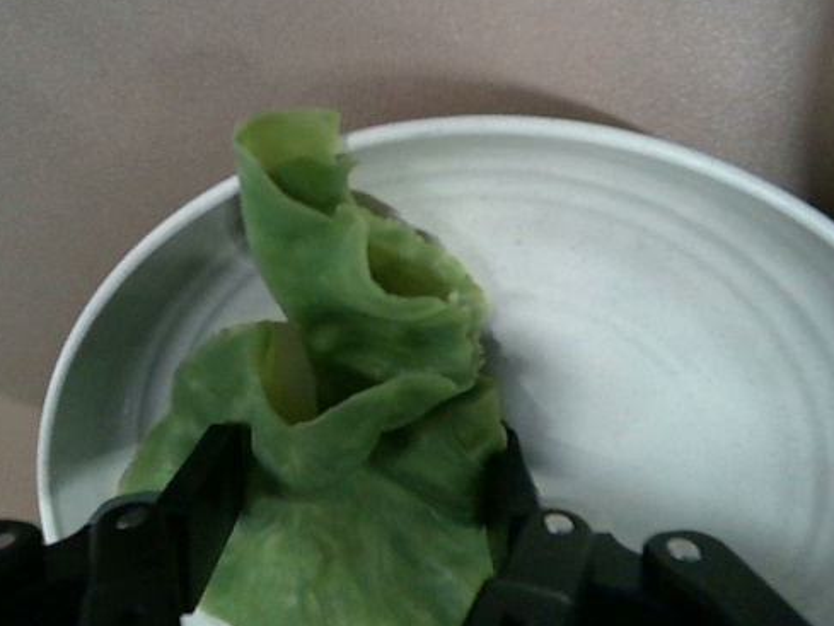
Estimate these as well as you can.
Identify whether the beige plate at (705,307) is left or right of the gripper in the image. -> right
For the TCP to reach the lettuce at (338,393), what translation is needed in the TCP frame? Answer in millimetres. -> left by 2, up by 33, back by 33
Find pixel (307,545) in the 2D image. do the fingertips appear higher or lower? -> higher
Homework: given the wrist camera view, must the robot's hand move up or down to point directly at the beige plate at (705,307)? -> up
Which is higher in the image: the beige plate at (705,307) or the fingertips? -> the beige plate at (705,307)
